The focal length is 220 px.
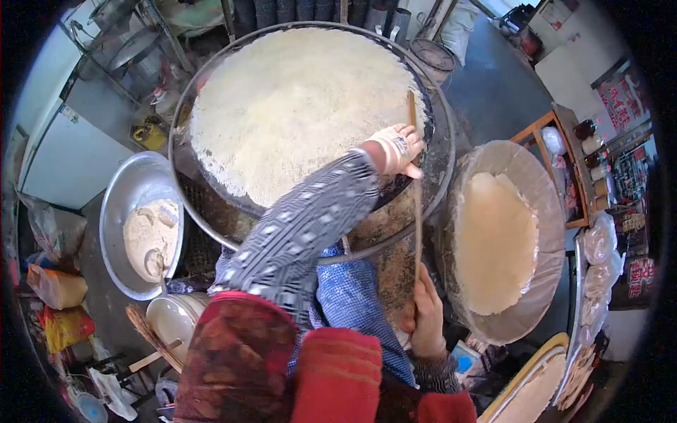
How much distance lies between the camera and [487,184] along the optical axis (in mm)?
689

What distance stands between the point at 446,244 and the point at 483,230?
28.6cm

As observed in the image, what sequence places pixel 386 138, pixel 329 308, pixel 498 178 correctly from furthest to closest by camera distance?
1. pixel 498 178
2. pixel 329 308
3. pixel 386 138

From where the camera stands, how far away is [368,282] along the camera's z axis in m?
0.491

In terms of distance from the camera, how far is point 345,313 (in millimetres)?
435

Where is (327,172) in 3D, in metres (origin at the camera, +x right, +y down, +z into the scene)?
(-0.006, -0.047, 0.276)

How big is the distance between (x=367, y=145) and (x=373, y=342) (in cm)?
30.4

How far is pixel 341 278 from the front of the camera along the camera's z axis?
472mm

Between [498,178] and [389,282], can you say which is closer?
[498,178]

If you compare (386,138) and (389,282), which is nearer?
(386,138)

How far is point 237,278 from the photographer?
17.2cm

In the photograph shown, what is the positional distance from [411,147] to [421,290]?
0.270 metres

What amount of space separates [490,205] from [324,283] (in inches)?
27.67

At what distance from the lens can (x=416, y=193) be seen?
3.237 ft

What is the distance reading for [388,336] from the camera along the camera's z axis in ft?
1.336

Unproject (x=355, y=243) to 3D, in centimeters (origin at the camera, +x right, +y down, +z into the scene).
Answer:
(10.5, 15.0, 94.7)

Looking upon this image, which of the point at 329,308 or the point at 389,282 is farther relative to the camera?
the point at 389,282

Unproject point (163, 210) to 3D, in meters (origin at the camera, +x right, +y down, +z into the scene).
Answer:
(-0.678, 0.005, 0.679)

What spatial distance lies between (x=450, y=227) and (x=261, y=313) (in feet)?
1.794

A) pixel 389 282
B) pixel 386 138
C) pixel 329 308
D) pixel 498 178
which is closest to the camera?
pixel 386 138

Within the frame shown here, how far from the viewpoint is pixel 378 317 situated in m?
0.432

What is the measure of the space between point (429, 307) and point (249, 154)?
1.534 feet

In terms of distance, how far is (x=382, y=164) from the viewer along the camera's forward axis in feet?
1.095
